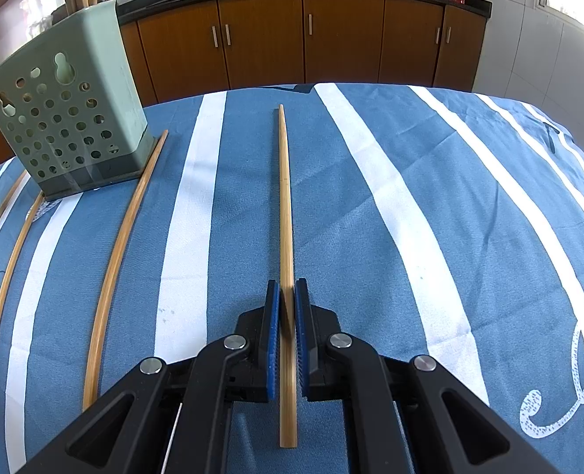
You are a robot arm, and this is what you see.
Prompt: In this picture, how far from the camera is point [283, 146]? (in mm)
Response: Approximately 198 mm

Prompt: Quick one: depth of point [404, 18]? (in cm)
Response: Approximately 94.0 cm

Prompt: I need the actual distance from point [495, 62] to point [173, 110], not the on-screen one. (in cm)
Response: Approximately 176.9 cm

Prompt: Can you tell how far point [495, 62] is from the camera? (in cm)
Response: Approximately 100.8 cm

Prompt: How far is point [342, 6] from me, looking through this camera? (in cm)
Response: Approximately 89.1 cm

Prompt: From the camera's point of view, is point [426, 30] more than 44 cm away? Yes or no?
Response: Yes

